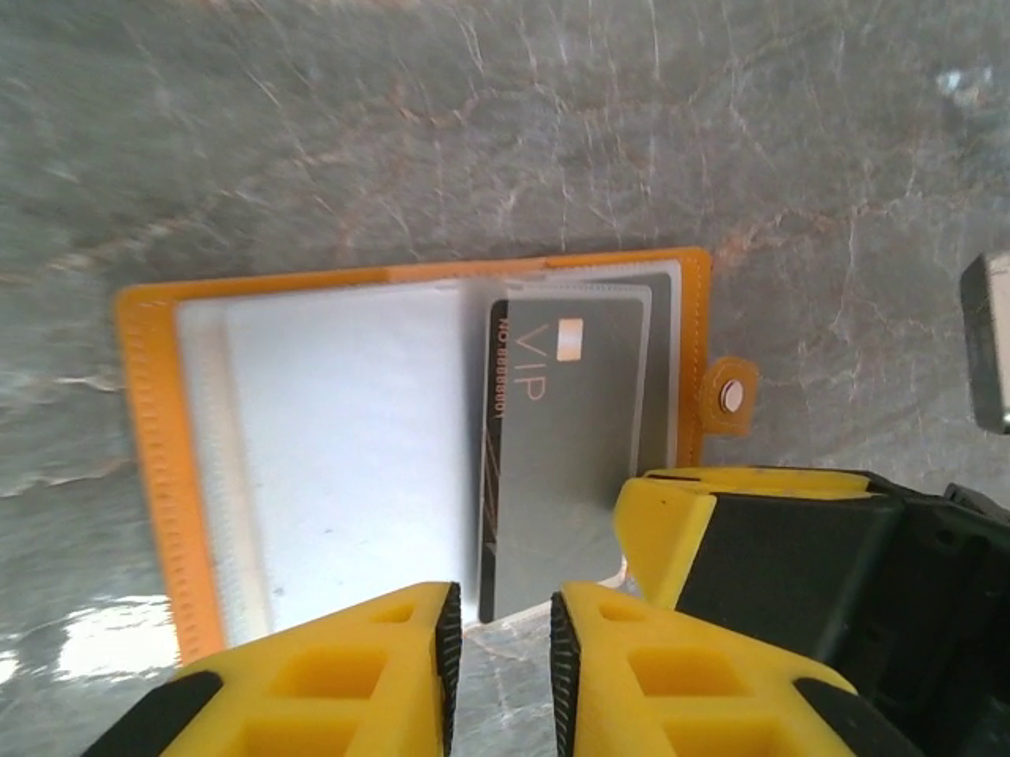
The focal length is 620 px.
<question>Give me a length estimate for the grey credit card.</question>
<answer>89 millimetres</answer>
